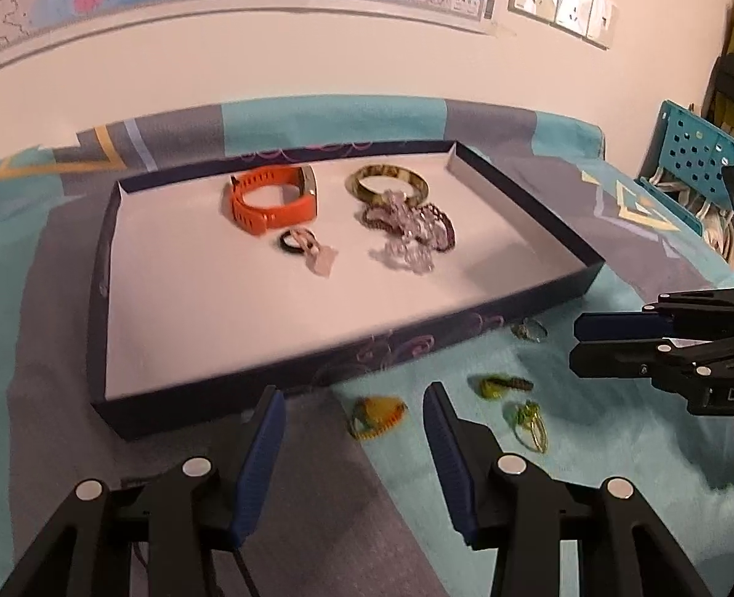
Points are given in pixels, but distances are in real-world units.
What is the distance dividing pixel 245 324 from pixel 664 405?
256 mm

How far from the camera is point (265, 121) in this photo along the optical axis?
0.322 metres

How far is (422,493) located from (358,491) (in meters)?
0.026

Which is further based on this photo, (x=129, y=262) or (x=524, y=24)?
(x=524, y=24)

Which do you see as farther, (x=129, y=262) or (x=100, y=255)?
(x=129, y=262)

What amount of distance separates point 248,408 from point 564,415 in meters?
0.155

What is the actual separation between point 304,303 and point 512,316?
11.5 cm

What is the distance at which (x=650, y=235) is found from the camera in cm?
33.4

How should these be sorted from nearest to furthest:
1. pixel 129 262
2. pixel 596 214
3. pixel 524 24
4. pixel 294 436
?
pixel 294 436 < pixel 129 262 < pixel 596 214 < pixel 524 24

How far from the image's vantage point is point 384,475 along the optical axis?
142 mm

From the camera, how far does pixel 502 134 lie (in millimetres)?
453

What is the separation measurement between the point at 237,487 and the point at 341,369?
0.292ft

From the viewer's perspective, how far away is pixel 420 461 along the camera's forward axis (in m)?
0.148

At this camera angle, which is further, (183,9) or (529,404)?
(183,9)

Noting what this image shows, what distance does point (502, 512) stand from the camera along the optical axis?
6.7cm

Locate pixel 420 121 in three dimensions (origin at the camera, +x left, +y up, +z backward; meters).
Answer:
(-0.062, 0.200, -0.394)

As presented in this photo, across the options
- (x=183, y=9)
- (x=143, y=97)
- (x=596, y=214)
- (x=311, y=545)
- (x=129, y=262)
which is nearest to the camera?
(x=311, y=545)

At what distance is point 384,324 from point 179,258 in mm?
130

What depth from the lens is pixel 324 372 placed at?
154 millimetres

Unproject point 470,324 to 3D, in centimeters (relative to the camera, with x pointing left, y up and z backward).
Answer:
(-5.1, -1.3, -18.3)

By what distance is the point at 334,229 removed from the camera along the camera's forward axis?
0.249 m

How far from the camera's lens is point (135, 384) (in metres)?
0.147

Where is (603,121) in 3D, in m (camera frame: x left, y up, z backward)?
(-0.448, 0.331, -0.552)
